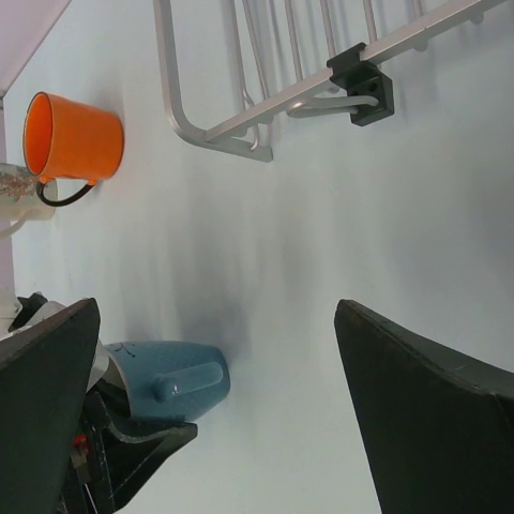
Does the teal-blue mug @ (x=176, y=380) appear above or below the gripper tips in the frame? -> Below
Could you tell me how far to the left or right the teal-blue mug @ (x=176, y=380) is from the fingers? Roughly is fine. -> Left 3cm
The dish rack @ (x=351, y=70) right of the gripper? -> Yes
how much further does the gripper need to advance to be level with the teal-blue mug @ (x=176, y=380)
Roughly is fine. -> 3cm
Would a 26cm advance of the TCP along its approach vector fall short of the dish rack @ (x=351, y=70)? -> No
